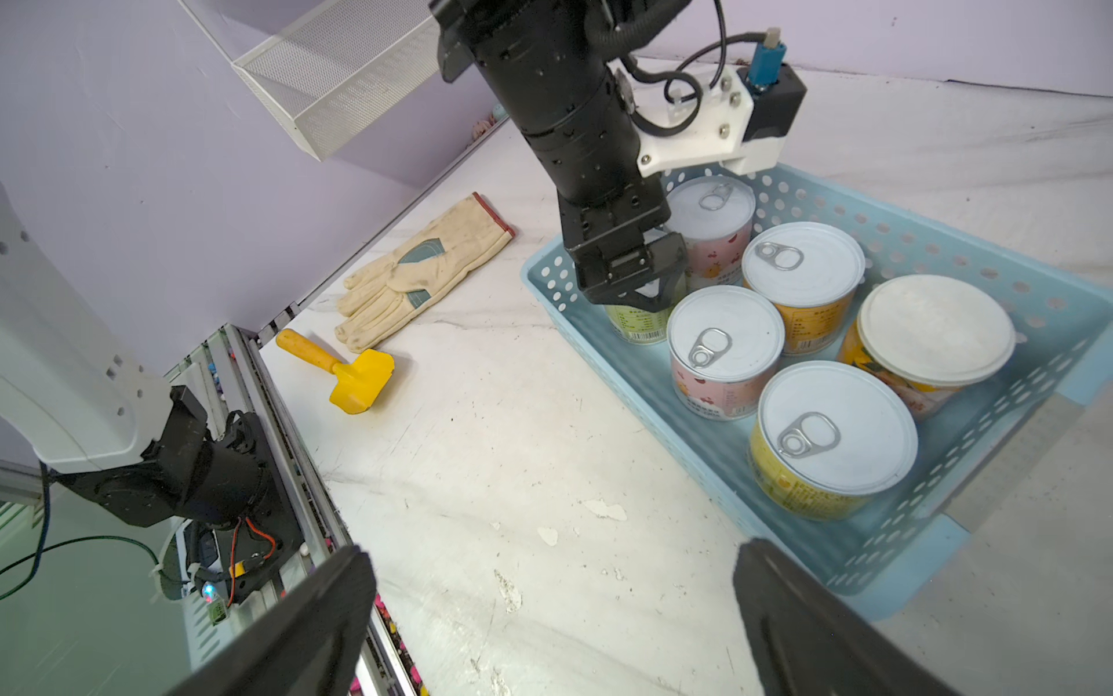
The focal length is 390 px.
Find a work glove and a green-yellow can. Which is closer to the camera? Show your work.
Work glove: at (415, 271), depth ≈ 49.6 cm
Green-yellow can: at (638, 326), depth ≈ 33.5 cm
Depths: 33.5 < 49.6
Closer to the camera: green-yellow can
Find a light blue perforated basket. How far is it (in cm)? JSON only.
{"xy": [975, 445], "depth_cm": 20.9}
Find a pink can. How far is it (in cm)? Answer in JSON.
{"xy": [714, 205], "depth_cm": 33.5}
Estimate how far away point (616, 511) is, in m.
0.294
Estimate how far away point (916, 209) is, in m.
0.344
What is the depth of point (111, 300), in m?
0.512
